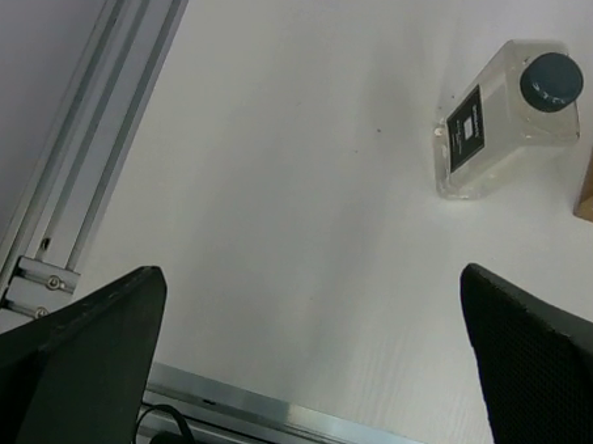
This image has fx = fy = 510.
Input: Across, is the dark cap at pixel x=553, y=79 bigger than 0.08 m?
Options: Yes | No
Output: No
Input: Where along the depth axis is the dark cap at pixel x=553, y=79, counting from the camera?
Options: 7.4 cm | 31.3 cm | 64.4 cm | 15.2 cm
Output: 31.3 cm
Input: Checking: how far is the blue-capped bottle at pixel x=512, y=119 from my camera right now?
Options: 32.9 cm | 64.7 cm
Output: 32.9 cm
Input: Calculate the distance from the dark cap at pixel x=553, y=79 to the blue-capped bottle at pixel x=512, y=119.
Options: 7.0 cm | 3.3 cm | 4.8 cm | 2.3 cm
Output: 3.3 cm
